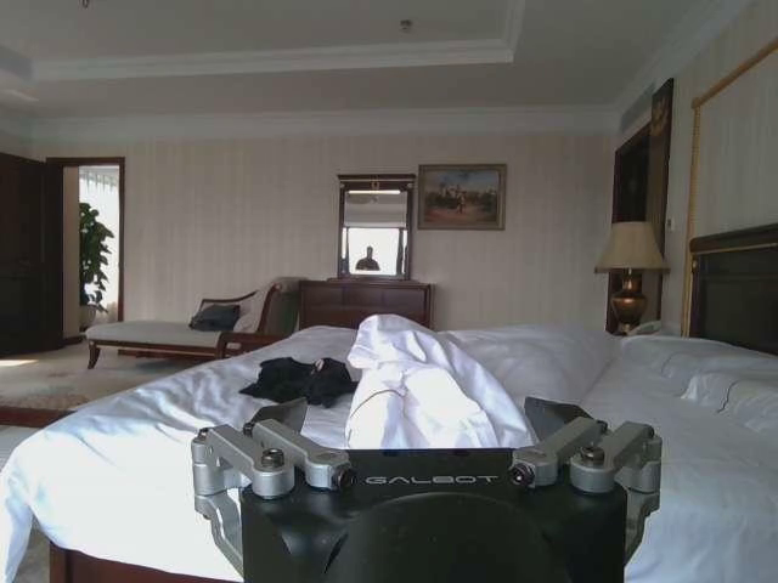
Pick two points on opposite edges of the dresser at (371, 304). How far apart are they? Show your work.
True size ≈ 115.7 cm
Opposite edges: (300, 304), (432, 304)
Apparent size = 432 − 300 = 132 px
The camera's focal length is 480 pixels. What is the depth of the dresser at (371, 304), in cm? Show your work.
Depth = focal length × true size / apparent size = 480 × 115.7 / 132 = 420.7 cm
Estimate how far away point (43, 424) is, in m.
1.14
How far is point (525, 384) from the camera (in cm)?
117.4
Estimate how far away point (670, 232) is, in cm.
298.5
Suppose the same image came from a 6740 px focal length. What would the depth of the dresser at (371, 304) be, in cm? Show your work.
Depth = focal length × true size / apparent size = 6740 × 115.7 / 132 = 5907.7 cm
